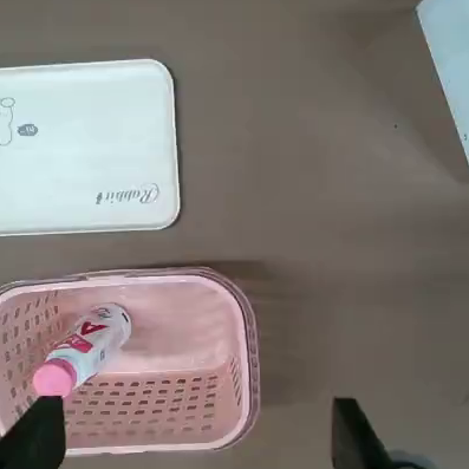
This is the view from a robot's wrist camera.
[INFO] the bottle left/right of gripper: left
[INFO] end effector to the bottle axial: 379 millimetres
